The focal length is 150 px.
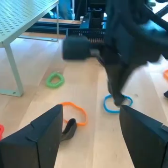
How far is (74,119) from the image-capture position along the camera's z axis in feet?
0.880

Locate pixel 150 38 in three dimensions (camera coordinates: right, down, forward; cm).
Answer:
(7.1, -4.9, 16.4)

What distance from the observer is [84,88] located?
36.2 centimetres

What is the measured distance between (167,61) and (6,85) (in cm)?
46.7

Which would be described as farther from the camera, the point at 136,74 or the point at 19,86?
the point at 136,74

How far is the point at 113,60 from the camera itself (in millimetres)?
226

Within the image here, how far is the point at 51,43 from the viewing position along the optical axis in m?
0.534

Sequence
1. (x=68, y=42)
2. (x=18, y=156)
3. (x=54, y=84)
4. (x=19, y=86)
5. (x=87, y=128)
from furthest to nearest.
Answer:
(x=54, y=84) > (x=19, y=86) > (x=87, y=128) > (x=68, y=42) > (x=18, y=156)

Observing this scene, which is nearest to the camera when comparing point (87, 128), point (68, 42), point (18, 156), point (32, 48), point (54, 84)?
point (18, 156)

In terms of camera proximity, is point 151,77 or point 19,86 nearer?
point 19,86

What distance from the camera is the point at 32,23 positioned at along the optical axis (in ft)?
1.080

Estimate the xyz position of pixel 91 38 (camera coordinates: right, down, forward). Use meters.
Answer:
(0.025, -0.160, 0.531)

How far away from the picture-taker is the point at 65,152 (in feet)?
0.795

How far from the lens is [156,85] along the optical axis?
1.266 feet

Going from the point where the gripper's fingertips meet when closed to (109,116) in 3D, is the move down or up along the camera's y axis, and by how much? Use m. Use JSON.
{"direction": "down", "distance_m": 0.045}

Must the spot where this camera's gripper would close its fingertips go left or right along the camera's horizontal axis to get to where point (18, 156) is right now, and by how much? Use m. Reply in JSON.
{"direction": "left", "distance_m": 0.024}

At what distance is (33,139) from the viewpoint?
5.8 cm

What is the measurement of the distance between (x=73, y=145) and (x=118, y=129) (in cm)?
8.9

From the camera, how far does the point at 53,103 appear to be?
1.054 ft

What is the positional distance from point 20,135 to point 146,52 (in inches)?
6.23

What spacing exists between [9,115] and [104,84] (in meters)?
0.226

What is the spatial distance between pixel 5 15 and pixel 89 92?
10.16 inches

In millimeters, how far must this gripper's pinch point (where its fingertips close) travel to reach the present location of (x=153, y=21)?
150

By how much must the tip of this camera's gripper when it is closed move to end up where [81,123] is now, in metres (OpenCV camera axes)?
(-0.009, 0.055, 0.173)

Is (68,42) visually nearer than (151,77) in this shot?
Yes

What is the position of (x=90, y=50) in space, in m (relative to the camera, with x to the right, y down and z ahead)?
(0.010, -0.048, 0.220)

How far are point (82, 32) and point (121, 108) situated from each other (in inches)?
18.18
